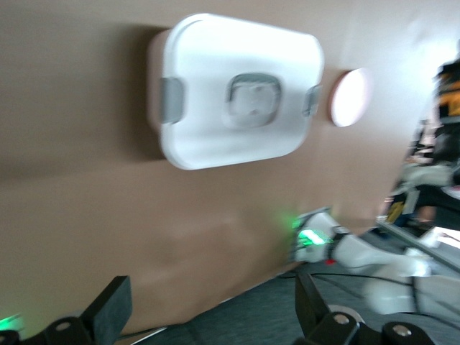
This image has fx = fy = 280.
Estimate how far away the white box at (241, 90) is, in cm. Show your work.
Physical size: about 24.2 cm
Opposite edges: (237, 163), (245, 20)
Size in pixels = sqrt((245 - 237)^2 + (163 - 20)^2) = 143 px
Depth = focal length * physical size / size in pixels = 280 * 24.2 / 143 = 47.4 cm
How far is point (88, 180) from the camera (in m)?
0.537
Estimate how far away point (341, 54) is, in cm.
81.2
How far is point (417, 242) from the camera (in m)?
1.483
